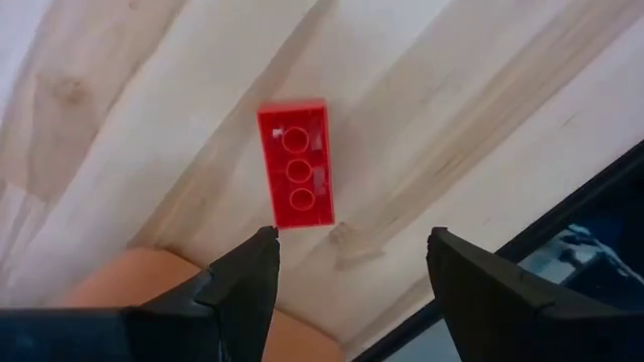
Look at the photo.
The red block seen at (297, 165) has a depth from the camera of 16 centimeters.
The tool-frame vertical offset from the gripper line to the red block seen at (297, 165) comes out to 1 centimeter up.
